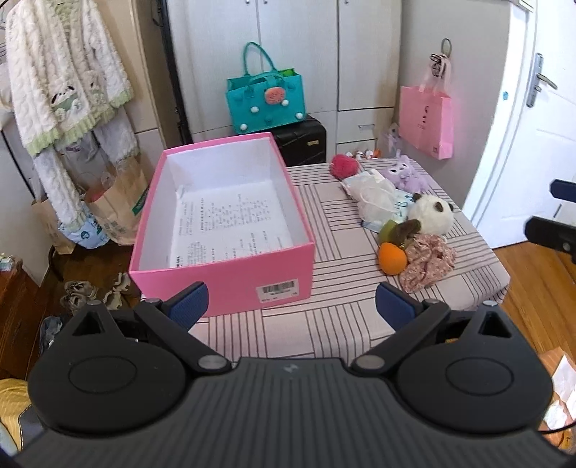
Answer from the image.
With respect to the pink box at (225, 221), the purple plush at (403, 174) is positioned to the right in the frame.
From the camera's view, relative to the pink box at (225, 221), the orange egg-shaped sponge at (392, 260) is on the right.
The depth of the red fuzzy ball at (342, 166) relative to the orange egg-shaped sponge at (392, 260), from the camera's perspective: farther.
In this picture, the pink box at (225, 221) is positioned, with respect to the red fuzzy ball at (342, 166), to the left.
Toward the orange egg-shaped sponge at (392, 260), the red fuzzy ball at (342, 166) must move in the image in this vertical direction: down.
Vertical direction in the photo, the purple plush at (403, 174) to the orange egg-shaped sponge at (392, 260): down.
